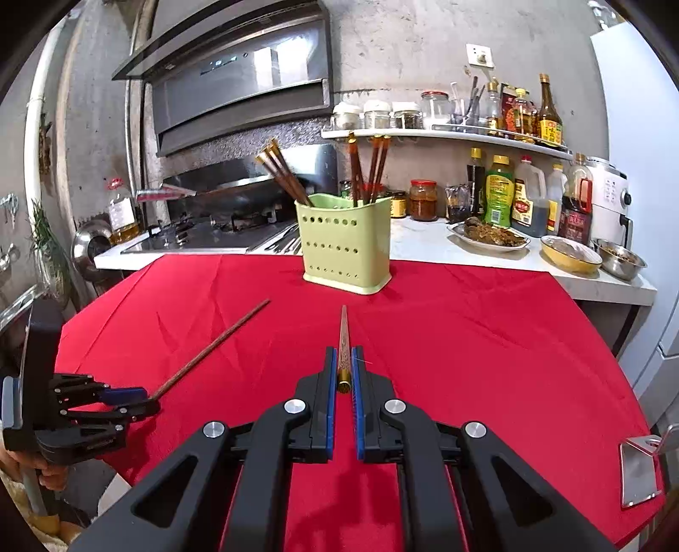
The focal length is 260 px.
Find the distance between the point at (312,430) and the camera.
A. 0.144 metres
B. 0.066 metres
B. 0.066 metres
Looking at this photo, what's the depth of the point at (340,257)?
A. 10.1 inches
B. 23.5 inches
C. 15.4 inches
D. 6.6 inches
C. 15.4 inches
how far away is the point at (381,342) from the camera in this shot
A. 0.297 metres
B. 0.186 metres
A. 0.297 metres
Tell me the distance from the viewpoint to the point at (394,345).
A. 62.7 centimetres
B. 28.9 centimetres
B. 28.9 centimetres
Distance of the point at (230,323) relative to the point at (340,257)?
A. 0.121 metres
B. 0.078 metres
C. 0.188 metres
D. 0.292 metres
C. 0.188 metres
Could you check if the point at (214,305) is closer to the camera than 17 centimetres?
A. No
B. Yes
A. No
